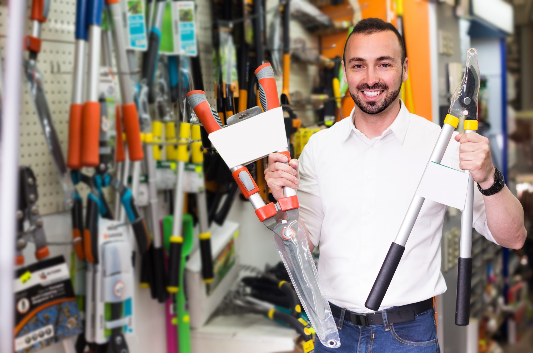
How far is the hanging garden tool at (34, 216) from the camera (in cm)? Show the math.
Edges: (22, 167), (22, 264)
Physical size across the line of sight ~ 26.2 cm
Apparent size = 264 - 167 = 97 px
Focal length ~ 480 px
Distance from the camera = focal length * physical size / apparent size = 480 * 26.2 / 97 = 129.6 cm
